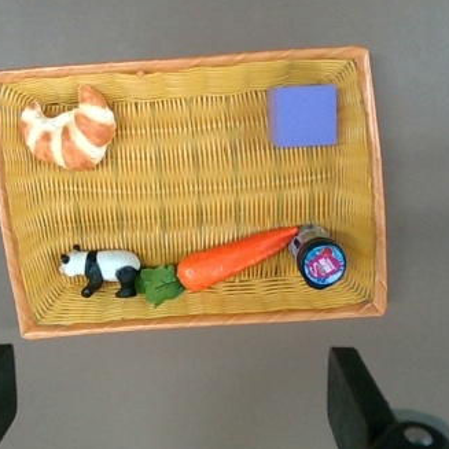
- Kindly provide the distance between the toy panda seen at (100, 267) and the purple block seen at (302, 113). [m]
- 0.276m
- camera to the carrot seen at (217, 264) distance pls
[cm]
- 59.0cm
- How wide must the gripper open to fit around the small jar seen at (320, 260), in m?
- 0.044m
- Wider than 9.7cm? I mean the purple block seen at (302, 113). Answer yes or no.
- no
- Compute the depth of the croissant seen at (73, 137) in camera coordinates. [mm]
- 556mm
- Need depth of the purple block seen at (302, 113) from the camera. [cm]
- 53.7cm
